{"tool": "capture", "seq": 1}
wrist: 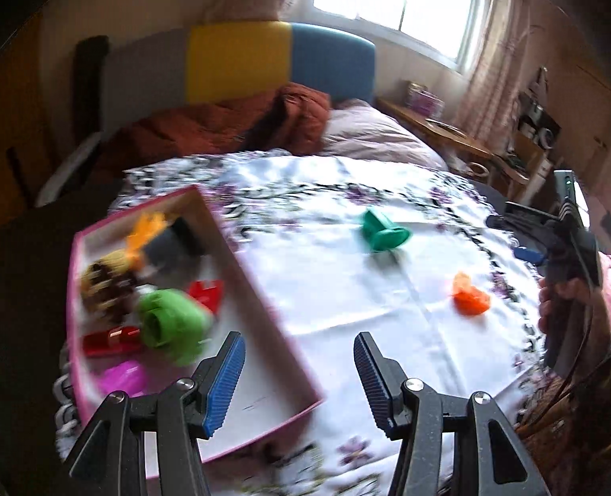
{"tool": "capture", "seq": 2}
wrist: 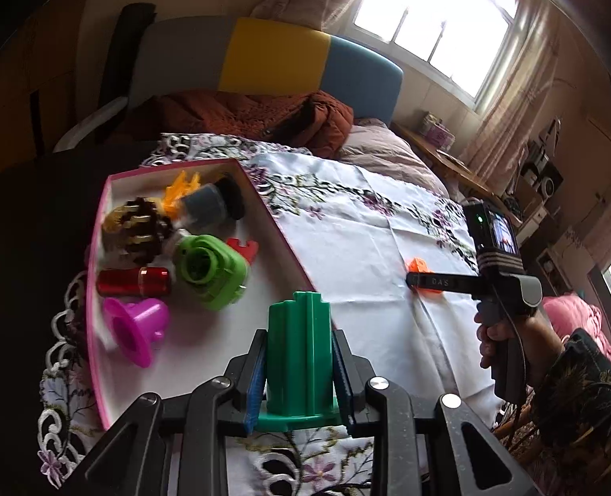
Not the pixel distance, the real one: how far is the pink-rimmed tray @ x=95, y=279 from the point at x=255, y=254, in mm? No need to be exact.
166 mm

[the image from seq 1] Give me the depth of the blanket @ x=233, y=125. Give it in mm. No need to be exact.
607 mm

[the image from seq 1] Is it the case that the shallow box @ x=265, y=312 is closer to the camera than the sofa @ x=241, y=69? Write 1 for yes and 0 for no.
1

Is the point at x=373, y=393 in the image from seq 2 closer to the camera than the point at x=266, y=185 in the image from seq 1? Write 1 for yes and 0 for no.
1

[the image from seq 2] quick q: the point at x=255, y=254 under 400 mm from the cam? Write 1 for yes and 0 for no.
1

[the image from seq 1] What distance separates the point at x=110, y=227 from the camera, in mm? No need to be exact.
250 mm

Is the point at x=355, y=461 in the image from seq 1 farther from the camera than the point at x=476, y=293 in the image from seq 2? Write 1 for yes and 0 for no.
0

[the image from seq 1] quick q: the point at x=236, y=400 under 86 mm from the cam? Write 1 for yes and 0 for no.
0

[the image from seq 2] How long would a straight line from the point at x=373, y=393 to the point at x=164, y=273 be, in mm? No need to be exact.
182 mm

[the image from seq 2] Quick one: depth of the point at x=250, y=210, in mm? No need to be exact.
297 mm

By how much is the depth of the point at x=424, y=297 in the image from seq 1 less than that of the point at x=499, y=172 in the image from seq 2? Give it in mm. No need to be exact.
1053 mm

